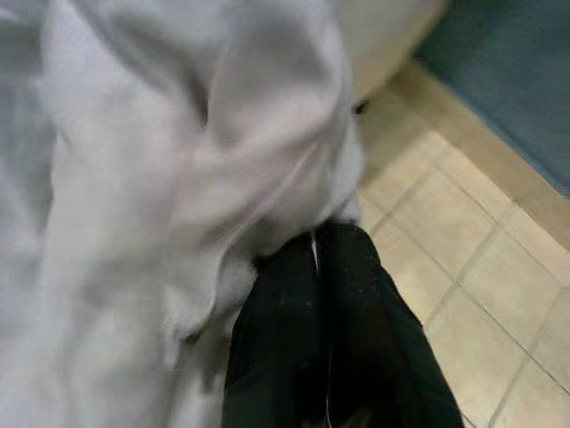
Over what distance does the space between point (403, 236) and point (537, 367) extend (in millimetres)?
374

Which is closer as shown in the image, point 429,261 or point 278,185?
point 278,185

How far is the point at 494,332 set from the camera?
735 mm

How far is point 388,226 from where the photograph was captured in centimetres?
77.6

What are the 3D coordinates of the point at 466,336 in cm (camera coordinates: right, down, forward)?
(35.6, 24.3, 71.8)

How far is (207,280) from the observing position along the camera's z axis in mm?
69

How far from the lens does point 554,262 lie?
0.834m

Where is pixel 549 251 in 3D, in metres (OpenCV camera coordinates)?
(0.616, 0.085, 0.842)

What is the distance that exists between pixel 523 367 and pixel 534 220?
1.135 ft

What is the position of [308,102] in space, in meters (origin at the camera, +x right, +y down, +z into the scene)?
(0.003, -0.020, 0.064)

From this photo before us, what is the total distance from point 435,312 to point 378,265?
0.727 metres

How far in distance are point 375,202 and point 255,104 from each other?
756 mm

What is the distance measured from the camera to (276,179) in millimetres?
66

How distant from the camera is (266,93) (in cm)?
6.3

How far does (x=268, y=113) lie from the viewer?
0.208ft

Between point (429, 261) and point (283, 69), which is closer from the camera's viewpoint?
point (283, 69)

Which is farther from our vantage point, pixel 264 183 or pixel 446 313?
pixel 446 313

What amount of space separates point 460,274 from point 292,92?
81.0cm

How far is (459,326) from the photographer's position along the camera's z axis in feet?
2.369

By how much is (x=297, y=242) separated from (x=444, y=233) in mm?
806

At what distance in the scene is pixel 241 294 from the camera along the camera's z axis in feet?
0.228
